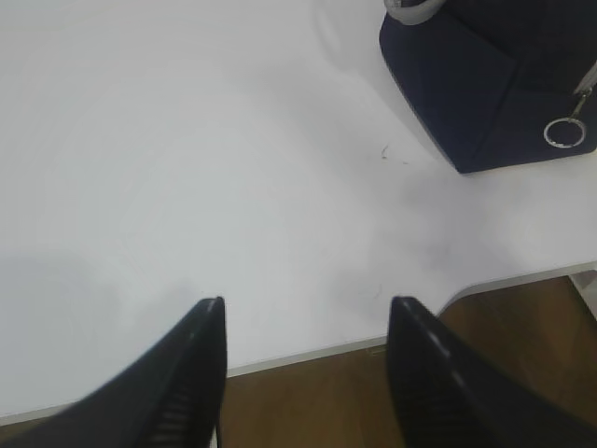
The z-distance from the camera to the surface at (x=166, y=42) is 22.9 inches.
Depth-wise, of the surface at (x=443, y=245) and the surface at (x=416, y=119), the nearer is the surface at (x=443, y=245).
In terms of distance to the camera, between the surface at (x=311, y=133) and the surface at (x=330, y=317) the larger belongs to the surface at (x=311, y=133).
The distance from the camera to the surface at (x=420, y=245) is 15.4 inches.
